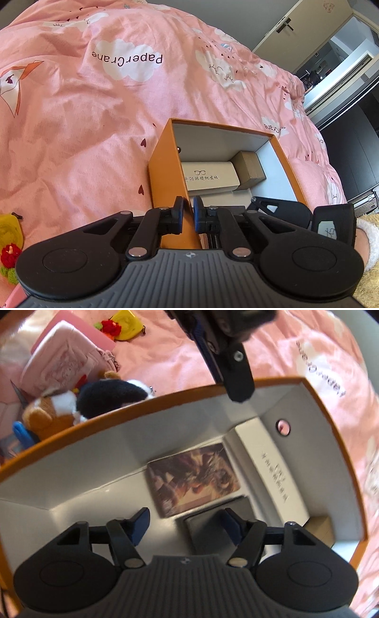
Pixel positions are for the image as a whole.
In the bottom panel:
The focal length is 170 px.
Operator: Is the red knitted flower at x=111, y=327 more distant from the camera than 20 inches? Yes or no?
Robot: No
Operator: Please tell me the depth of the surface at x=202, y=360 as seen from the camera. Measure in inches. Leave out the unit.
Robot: 7.2
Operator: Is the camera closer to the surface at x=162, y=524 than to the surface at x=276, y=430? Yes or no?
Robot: Yes
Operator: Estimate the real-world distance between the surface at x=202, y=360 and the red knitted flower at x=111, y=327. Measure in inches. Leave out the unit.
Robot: 5.3
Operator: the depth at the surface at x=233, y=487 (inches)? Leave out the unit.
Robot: 6.2
